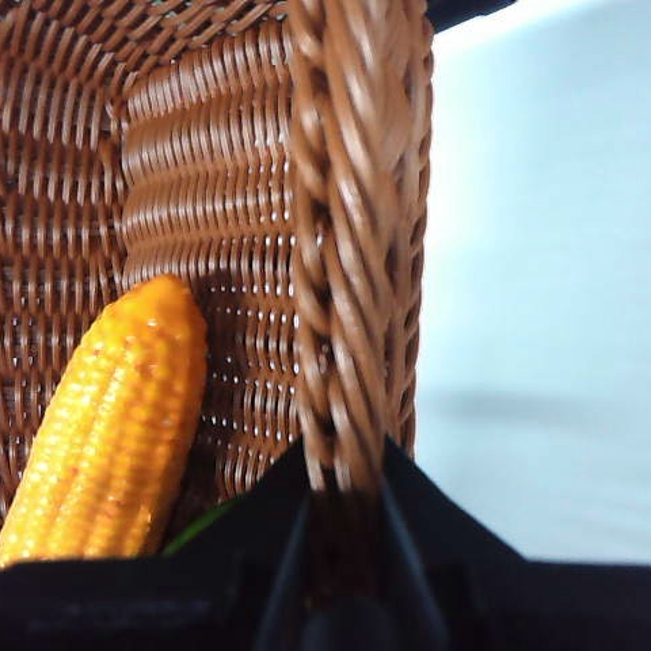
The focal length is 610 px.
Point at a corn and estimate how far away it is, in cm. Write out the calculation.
Position in the image: (98, 487)
Endpoints: (48, 408), (184, 457)
Span in the image = √((184 − 48)² + (457 − 408)²) = 145 px
Physical span ≈ 4.2 cm
Depth = focal length × physical span / span in the image = 610 × 4.2 / 145 = 17.7 cm
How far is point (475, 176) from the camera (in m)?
0.381
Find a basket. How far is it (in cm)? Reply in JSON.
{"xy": [233, 145], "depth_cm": 19.9}
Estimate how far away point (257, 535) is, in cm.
8.5
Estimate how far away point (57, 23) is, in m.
0.219
